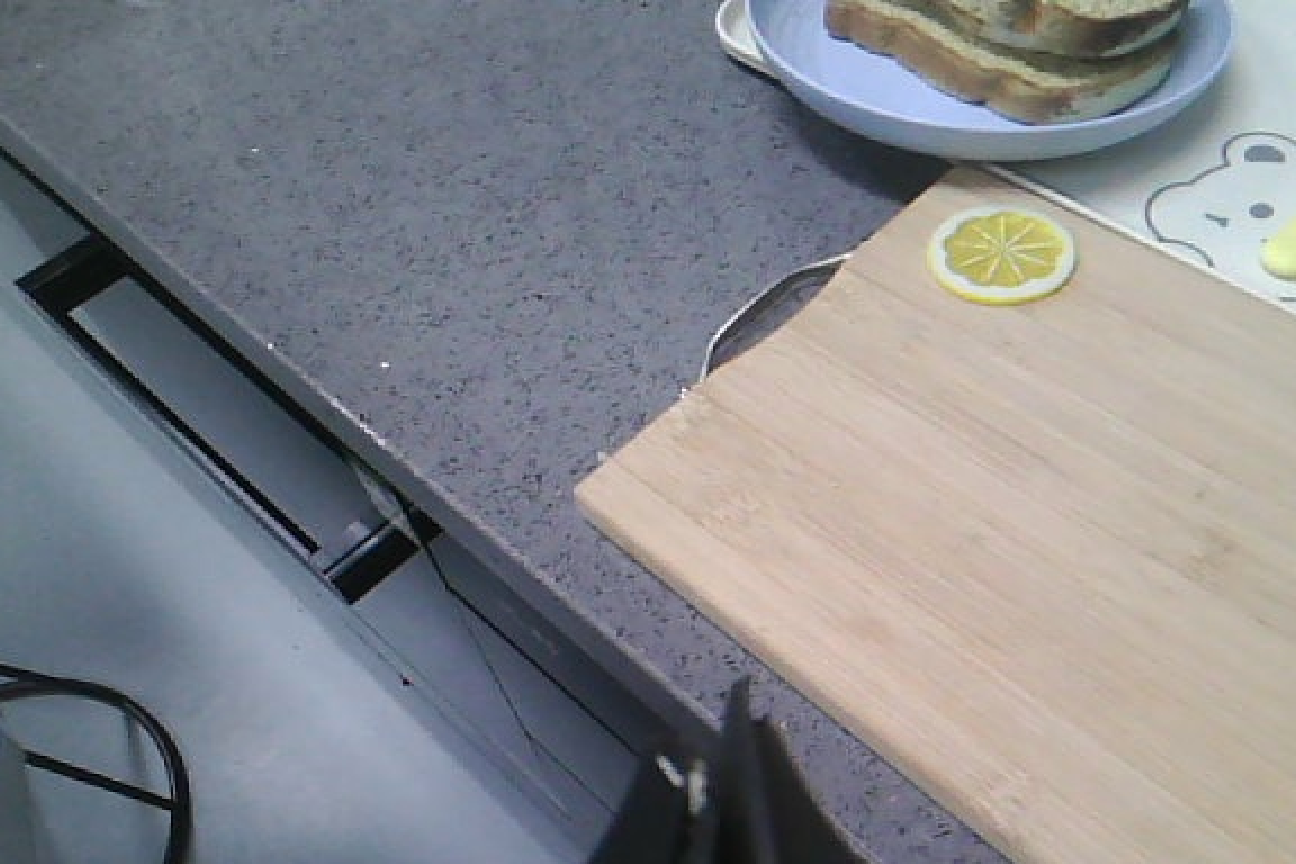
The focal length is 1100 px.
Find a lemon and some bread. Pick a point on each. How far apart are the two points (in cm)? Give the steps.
Lemon: pixel (995, 253), depth ≈ 45.3 cm
Bread: pixel (1033, 88), depth ≈ 48.3 cm
Offset in the image plane ≈ 8.2 cm
Depth offset = 48.3 − 45.3 = 3.0 cm
Total distance = √(offset in the image plane² + depth offset²) = √(8.2² + 3.0²) = 8.7 cm
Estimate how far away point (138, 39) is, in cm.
64.7
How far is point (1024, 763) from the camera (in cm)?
33.1
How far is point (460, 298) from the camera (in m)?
0.495
